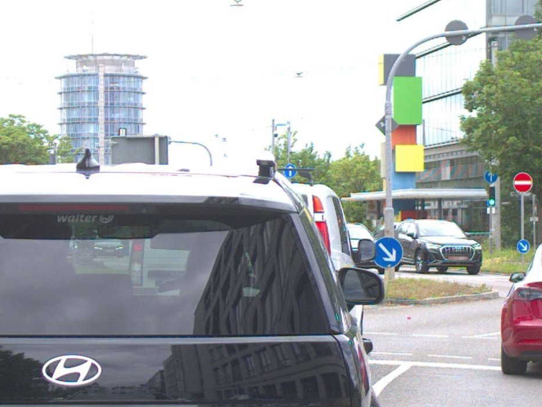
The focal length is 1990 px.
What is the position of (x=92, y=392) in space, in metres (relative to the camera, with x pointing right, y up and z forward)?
(-0.50, -0.53, 5.55)

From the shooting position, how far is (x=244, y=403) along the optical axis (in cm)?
542

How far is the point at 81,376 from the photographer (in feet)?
17.5

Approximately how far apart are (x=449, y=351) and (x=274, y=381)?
62.9ft

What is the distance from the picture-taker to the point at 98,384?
5.35 m

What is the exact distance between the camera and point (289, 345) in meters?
5.44

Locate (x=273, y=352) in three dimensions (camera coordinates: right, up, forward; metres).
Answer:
(0.01, -0.40, 5.47)

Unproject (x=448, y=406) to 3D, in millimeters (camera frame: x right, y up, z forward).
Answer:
(1513, -1719, 16980)

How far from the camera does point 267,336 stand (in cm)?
554

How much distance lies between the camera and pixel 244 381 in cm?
545

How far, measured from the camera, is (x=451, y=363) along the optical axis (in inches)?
883

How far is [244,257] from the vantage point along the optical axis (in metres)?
5.43

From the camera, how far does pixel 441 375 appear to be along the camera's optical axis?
67.5ft
